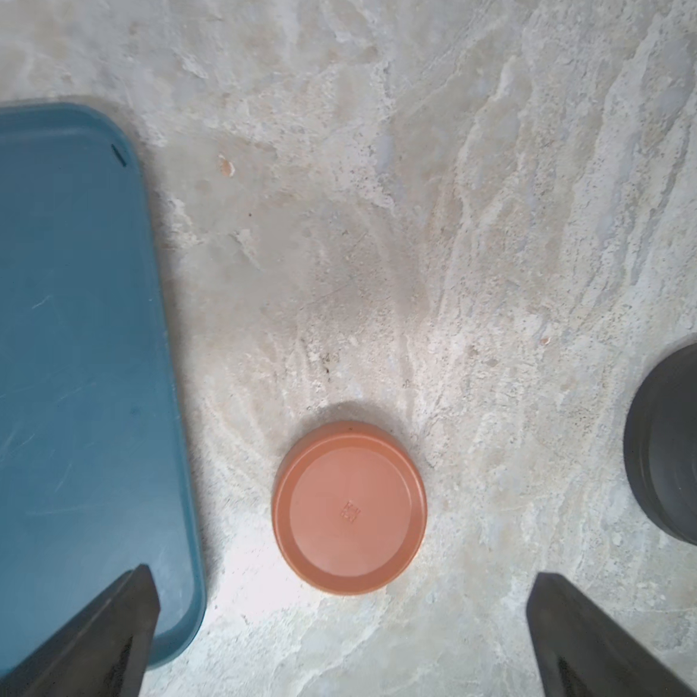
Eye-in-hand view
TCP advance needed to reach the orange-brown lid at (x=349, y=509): 3.6 in.
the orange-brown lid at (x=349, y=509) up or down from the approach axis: Down.
